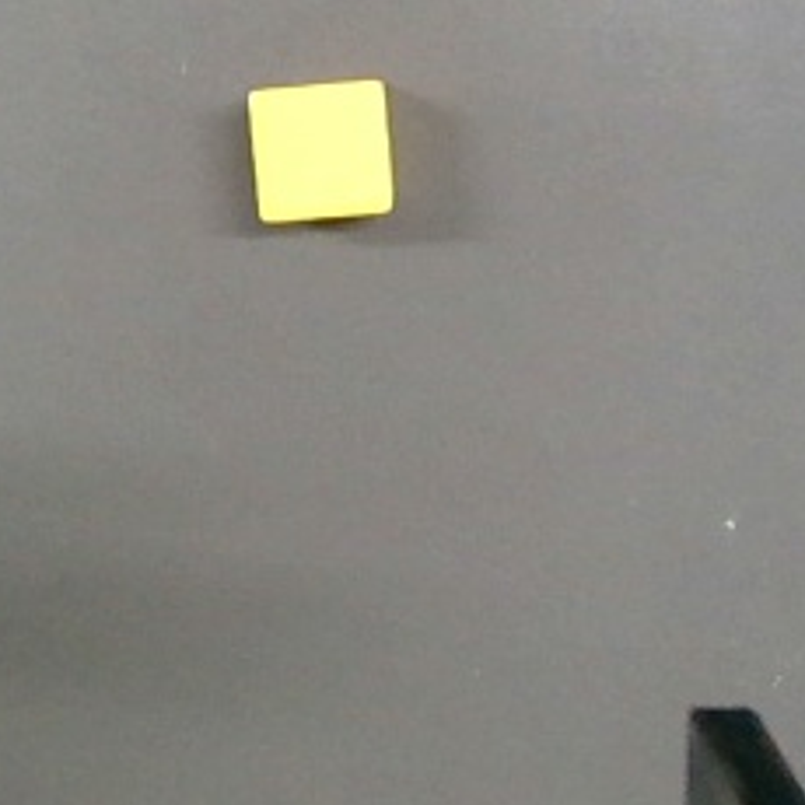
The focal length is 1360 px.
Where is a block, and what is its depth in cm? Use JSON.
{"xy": [316, 134], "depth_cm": 50.5}
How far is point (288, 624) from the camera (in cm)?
58.5
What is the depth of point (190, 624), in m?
0.587
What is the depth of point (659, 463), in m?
0.568
